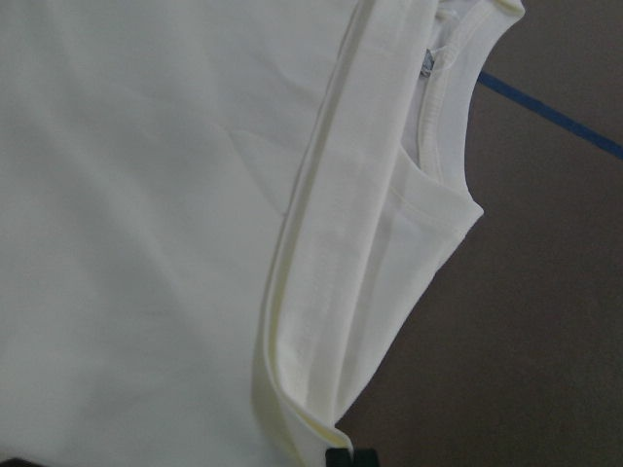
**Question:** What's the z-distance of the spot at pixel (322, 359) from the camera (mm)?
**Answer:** Roughly 183 mm.

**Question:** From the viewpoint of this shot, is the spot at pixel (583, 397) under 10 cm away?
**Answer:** No

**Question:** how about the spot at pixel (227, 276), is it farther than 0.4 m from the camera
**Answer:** No

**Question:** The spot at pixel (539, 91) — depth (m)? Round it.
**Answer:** It's roughly 0.29 m from the lens.

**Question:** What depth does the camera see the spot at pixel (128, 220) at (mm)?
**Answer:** Roughly 190 mm from the viewpoint.

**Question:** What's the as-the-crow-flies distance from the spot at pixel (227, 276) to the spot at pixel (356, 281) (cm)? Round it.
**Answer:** It comes to 6 cm.

